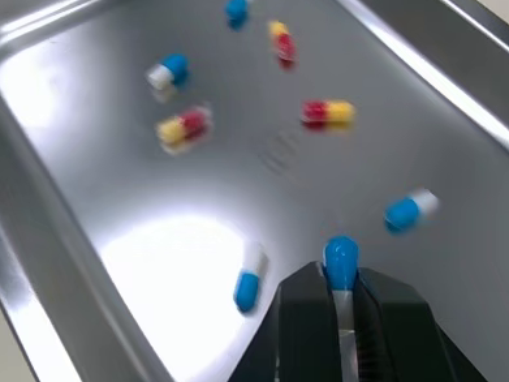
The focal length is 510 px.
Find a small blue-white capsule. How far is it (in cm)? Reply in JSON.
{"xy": [419, 205], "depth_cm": 20.0}
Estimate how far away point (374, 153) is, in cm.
21.2
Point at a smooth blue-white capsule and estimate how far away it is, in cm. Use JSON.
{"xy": [167, 74], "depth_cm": 22.5}
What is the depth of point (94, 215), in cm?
19.7
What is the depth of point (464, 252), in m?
0.191
